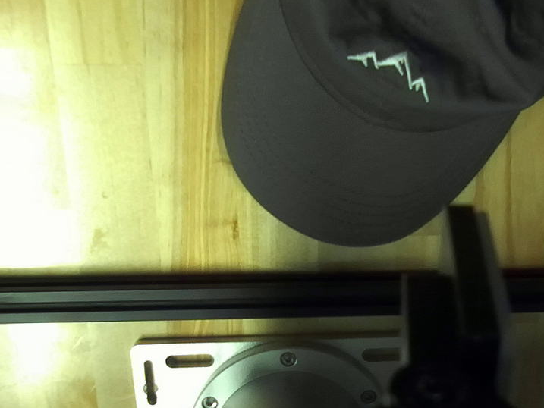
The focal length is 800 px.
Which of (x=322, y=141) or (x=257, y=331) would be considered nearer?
(x=322, y=141)

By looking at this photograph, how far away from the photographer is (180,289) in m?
0.468

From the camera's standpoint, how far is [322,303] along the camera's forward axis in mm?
470

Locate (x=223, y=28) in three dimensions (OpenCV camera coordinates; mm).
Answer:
(-25, -93, 443)

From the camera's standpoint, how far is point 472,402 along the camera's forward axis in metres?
0.096

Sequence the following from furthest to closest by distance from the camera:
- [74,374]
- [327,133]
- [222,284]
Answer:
1. [74,374]
2. [222,284]
3. [327,133]

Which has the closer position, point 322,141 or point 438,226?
point 322,141

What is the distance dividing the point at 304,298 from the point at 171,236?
0.281 ft

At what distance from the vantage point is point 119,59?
44.9cm

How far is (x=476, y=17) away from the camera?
1.212ft

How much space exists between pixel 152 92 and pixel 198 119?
0.028m

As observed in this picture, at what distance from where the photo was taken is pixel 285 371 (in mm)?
463

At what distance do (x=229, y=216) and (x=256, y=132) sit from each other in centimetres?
5.5

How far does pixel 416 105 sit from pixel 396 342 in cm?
16.4

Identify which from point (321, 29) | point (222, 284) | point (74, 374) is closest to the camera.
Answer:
point (321, 29)

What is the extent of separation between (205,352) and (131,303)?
0.173 feet

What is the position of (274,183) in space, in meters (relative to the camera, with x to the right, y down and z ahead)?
(0.002, -0.011, 0.454)

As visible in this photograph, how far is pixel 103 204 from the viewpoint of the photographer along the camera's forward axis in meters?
0.472

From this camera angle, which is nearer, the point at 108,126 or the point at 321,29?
the point at 321,29

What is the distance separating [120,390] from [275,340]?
0.105m

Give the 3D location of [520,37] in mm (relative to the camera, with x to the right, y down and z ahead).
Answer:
(117, -78, 374)

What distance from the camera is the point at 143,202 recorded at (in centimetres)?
47.1

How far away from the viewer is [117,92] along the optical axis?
0.455m
